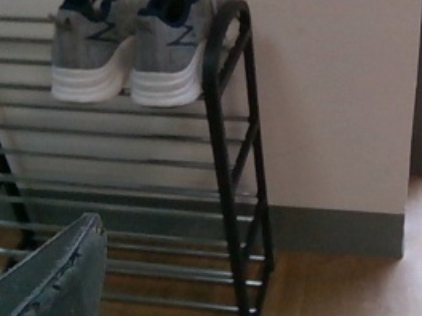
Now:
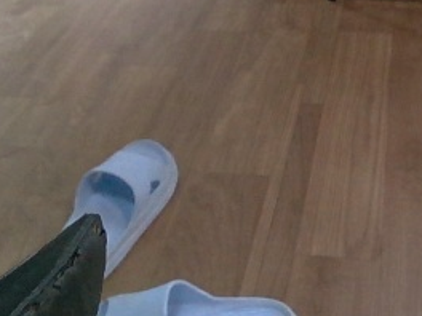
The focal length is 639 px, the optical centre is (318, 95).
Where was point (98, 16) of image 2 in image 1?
hidden
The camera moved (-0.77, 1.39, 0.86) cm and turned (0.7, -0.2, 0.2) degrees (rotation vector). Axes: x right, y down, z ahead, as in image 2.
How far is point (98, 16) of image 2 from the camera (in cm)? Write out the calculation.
In image 1: hidden, so can't triangulate
Depth ≈ 128.1 cm
